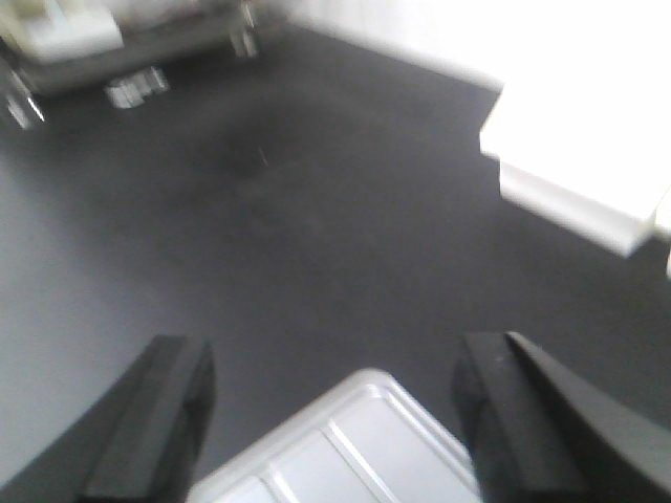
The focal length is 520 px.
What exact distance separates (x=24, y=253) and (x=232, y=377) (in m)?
0.279

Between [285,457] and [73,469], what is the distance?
9.81 inches

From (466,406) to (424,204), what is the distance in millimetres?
414

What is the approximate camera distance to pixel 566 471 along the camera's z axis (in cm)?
7.7

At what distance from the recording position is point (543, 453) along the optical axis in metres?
0.080

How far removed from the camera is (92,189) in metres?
0.588

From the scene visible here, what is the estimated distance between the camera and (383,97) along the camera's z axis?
73.0 centimetres

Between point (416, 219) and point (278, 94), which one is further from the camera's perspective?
point (278, 94)

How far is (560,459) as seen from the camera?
0.079 metres

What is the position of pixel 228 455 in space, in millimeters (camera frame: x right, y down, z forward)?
(-63, 130, 308)

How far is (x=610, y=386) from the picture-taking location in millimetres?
327

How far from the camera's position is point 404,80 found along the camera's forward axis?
774 millimetres

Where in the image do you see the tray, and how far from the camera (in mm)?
(356, 451), 301 mm

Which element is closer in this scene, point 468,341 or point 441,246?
point 468,341

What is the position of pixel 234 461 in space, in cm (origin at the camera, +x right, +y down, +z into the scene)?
(-5.7, 12.9, 29.8)

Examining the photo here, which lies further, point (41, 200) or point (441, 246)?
point (41, 200)

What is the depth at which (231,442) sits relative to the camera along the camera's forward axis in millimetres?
315

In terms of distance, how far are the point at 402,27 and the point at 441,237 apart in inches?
19.53
